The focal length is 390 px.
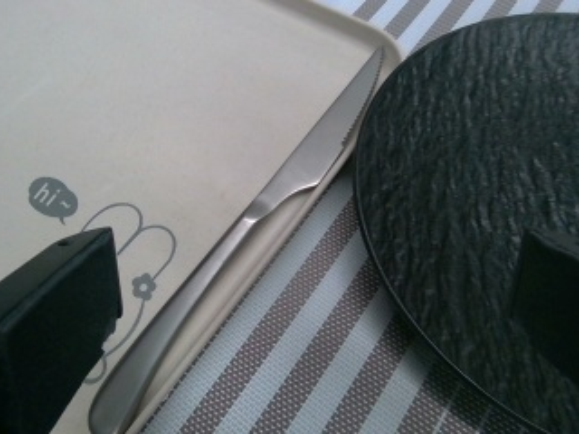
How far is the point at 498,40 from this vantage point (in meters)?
0.208

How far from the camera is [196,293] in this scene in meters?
0.175

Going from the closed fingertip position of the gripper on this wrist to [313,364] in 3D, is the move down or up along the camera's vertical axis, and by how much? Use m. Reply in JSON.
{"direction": "down", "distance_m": 0.055}

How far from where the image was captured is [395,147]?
0.185m

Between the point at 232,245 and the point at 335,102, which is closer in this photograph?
the point at 232,245

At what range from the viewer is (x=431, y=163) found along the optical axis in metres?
0.184

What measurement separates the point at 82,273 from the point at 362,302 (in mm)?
127

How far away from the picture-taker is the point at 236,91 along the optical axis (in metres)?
0.224

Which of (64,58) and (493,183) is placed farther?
(64,58)

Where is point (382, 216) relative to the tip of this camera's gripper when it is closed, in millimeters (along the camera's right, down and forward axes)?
(35, -7, 57)

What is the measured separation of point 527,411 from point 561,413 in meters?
0.012

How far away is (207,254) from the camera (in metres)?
0.183

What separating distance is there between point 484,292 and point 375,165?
69 millimetres

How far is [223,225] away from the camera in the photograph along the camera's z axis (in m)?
0.189

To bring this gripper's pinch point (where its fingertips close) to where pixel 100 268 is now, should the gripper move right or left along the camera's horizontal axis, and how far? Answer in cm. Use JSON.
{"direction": "left", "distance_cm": 4.5}

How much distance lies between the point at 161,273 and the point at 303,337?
0.070m

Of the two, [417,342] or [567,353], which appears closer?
[567,353]

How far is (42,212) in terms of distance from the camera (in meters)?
0.194

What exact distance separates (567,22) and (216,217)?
20.9 centimetres

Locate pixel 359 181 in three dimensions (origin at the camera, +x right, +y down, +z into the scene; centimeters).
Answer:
(3.0, -1.5, 17.3)

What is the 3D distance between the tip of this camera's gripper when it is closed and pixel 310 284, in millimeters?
71

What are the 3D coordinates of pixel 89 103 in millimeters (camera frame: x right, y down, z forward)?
(-116, -66, 223)

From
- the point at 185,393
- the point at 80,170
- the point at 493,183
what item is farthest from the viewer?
the point at 80,170

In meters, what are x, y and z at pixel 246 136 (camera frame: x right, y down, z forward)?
(-0.023, -0.043, 0.211)

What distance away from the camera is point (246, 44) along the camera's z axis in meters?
0.239

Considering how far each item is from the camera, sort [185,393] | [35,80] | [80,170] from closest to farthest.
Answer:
[185,393] < [80,170] < [35,80]

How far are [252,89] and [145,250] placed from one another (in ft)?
0.355
